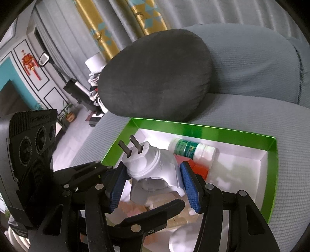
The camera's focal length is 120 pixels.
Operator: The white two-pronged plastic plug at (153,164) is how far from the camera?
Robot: about 98mm
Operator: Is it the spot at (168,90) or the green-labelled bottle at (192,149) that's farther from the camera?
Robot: the spot at (168,90)
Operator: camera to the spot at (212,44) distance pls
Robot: about 237mm
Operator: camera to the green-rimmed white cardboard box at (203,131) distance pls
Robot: about 163mm
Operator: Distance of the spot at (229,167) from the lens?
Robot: about 157mm
